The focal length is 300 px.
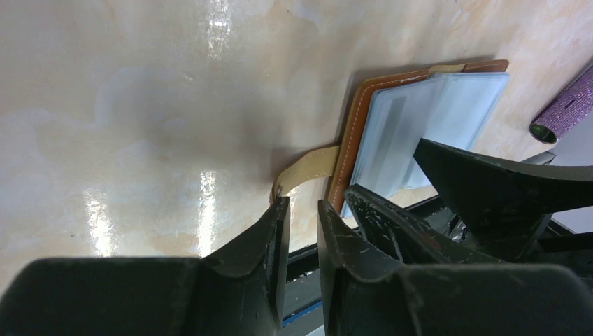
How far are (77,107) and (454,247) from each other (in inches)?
6.14

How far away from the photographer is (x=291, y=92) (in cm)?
13.6

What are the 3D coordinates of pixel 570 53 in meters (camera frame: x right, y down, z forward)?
(0.297, -0.127, 0.331)

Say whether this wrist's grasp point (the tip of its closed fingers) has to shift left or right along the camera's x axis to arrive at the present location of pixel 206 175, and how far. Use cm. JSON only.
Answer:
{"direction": "left", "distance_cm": 4.2}

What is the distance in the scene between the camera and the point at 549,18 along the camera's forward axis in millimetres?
251

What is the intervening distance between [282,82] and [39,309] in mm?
114

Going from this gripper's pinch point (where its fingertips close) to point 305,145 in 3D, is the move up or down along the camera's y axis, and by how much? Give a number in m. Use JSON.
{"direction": "up", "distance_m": 0.032}

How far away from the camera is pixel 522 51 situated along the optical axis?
0.256m

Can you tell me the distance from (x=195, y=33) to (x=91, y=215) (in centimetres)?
7.8

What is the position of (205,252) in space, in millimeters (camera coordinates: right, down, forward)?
(-52, 46, 164)

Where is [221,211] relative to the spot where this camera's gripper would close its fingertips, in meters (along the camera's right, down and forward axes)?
(-0.041, 0.003, 0.004)

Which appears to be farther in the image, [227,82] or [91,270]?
[227,82]

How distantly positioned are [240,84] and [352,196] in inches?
3.70

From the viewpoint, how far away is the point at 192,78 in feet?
0.350

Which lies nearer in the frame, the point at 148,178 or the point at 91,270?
the point at 91,270

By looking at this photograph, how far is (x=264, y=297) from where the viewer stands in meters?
0.094

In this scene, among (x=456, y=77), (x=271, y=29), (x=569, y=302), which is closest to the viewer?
(x=569, y=302)

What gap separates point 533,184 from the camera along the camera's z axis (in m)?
0.173

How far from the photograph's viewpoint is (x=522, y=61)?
0.267 meters

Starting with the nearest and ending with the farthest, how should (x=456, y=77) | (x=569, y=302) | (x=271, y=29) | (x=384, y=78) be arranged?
(x=569, y=302) < (x=271, y=29) < (x=384, y=78) < (x=456, y=77)

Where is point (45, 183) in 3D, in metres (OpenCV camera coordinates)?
(-0.084, 0.005, 0.098)

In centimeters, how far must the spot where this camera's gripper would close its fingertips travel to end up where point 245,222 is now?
3.9

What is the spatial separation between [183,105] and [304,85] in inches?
2.15

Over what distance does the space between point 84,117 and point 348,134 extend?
0.122 metres

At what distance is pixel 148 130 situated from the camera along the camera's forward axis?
4.25 inches

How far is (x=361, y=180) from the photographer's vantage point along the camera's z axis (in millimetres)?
197

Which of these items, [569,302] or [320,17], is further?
[320,17]
